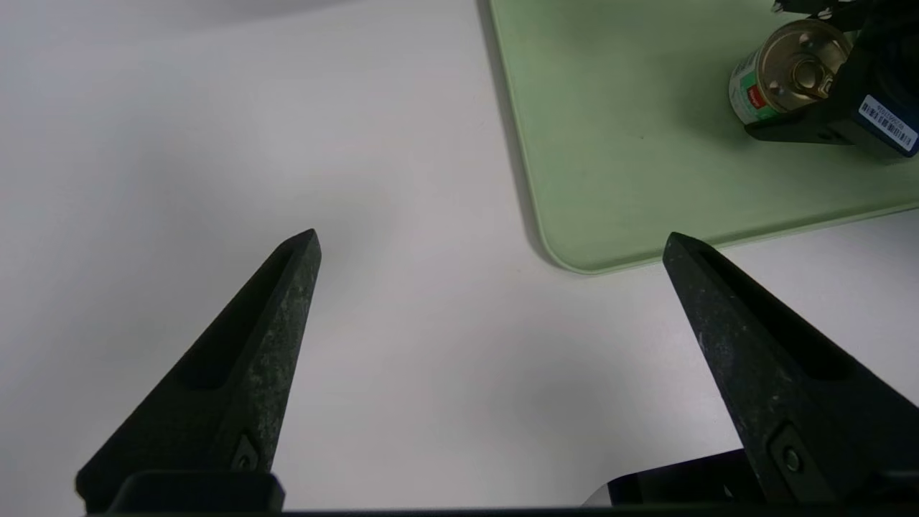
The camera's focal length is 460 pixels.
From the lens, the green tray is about 0.325 metres away.
